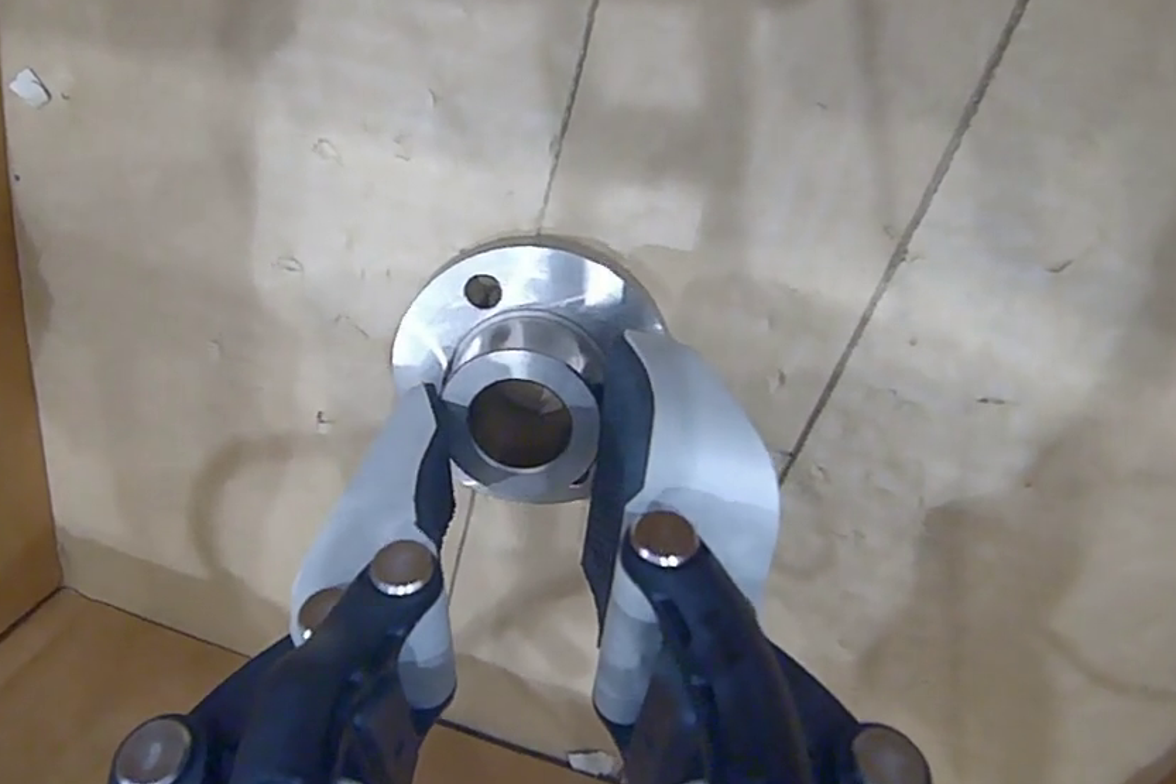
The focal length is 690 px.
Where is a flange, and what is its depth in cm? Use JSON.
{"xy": [518, 324], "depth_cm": 12.6}
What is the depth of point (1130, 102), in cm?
10.0
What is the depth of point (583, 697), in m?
0.177
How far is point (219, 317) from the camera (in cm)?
14.8
